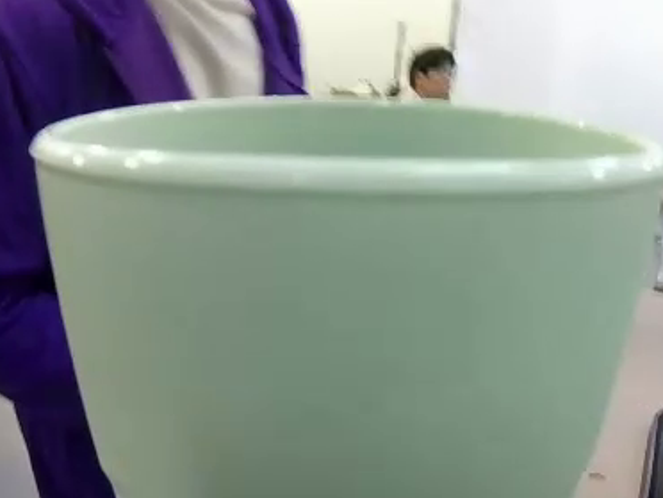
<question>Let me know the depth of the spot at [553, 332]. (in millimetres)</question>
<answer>61 millimetres</answer>
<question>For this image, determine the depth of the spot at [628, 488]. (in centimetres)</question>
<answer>52.3 centimetres</answer>
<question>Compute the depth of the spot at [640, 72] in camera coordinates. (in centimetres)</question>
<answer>267.4 centimetres</answer>
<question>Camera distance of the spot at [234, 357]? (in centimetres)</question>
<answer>5.8 centimetres</answer>
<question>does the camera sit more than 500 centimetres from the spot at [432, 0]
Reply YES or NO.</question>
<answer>NO</answer>
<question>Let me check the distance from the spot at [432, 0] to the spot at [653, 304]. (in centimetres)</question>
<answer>300.9 centimetres</answer>
